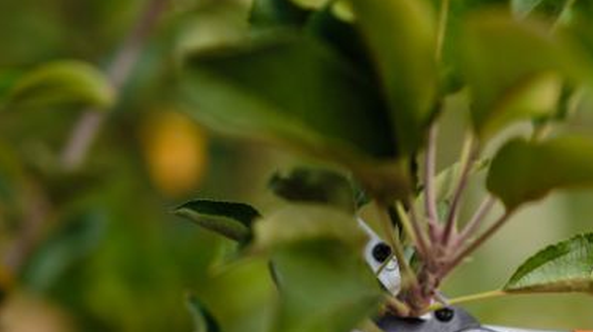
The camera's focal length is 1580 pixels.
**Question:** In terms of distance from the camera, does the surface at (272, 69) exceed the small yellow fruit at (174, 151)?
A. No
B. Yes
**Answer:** A. No

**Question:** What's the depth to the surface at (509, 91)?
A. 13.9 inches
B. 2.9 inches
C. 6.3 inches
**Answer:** A. 13.9 inches

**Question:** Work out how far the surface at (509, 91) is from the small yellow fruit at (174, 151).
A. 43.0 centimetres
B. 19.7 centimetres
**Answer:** A. 43.0 centimetres

